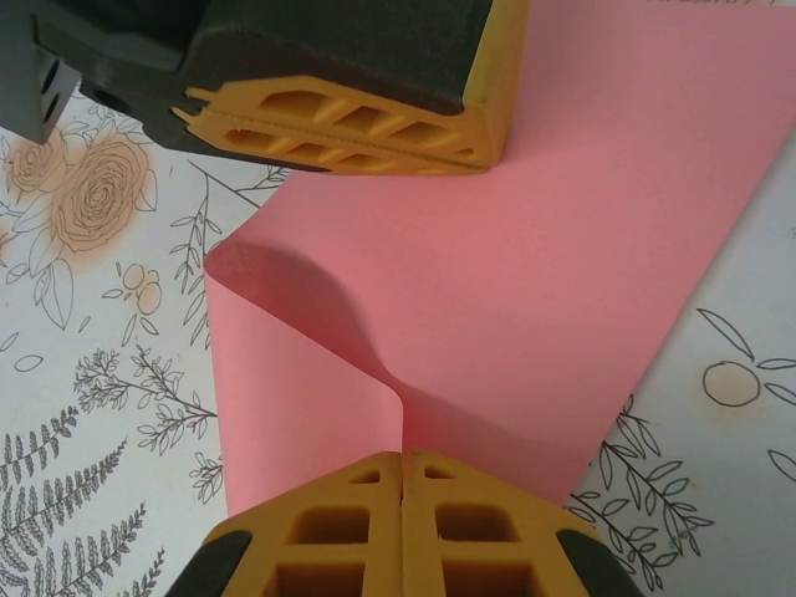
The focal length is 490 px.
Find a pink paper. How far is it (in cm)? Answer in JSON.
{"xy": [495, 307], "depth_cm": 10.2}
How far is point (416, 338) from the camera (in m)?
0.11
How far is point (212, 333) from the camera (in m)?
0.12
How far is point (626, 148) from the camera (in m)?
0.10
